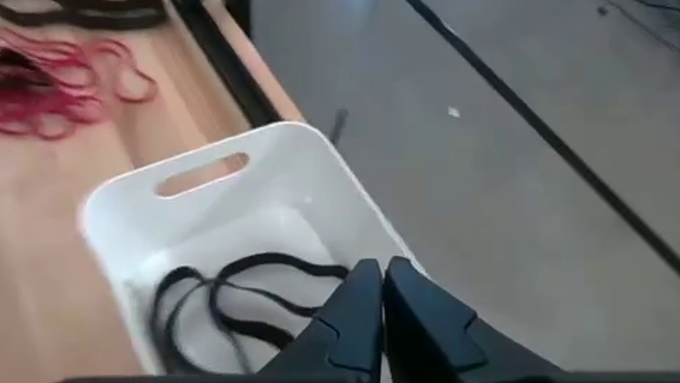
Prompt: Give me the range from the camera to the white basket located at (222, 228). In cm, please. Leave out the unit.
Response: 31.6

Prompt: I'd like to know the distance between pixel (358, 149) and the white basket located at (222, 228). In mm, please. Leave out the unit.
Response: 1280

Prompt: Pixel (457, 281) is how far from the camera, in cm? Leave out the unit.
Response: 132.7

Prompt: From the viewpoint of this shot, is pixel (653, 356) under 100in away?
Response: yes

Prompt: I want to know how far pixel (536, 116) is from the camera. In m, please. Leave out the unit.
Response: 1.802

